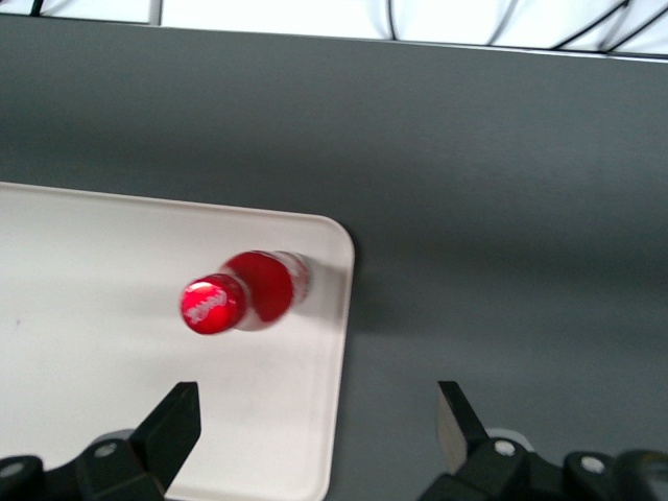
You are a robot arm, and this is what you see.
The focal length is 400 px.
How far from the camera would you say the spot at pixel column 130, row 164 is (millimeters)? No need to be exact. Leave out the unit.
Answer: 373
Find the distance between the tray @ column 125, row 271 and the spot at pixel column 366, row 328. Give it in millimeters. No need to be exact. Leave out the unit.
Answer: 229
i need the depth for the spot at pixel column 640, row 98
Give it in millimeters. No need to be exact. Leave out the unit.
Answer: 357
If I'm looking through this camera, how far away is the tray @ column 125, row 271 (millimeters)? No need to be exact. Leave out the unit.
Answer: 372
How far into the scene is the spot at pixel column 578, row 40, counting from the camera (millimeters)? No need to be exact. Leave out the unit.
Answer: 360
